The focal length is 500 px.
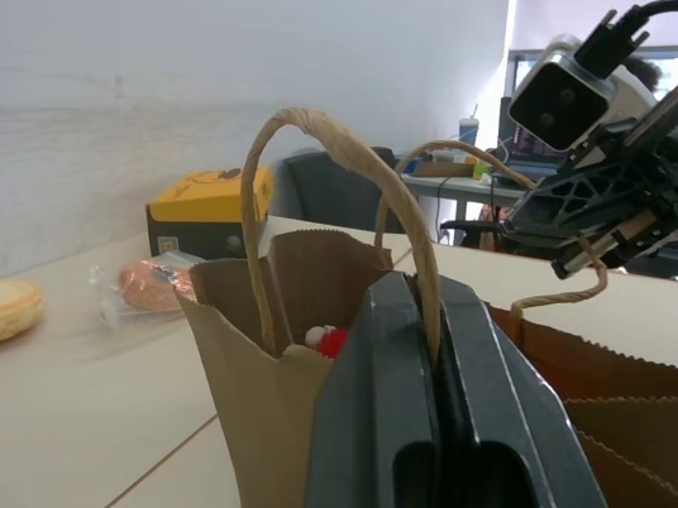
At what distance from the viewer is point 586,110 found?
0.724 ft

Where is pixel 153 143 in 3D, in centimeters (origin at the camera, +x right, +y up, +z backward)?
(-36.3, 21.9, -99.0)

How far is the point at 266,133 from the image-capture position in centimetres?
13.1

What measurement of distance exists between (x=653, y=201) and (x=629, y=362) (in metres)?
0.091

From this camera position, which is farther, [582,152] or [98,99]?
[98,99]

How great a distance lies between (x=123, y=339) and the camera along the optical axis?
0.511m

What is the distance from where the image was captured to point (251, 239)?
0.171 m

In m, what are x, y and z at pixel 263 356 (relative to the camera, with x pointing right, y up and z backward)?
(-0.026, -0.036, -0.177)

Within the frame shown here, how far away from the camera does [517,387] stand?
0.063 meters

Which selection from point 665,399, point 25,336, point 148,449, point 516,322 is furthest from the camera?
point 25,336

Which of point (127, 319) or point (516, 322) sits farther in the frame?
point (127, 319)

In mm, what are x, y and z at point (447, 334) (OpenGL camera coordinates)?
(15, -11, -70)

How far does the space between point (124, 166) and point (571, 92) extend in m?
0.874

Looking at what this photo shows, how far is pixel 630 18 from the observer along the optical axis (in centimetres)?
21.7

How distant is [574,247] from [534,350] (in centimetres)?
6.4

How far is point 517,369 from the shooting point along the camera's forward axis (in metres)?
0.065

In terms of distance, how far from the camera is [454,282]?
82 millimetres

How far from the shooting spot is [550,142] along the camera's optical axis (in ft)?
0.769

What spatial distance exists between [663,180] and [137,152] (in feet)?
3.000

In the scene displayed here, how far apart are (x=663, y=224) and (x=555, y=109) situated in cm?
7.9

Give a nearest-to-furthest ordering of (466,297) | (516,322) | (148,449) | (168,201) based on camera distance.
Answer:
(466,297)
(516,322)
(148,449)
(168,201)

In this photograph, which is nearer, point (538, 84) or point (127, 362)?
point (538, 84)

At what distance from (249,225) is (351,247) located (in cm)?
10.3
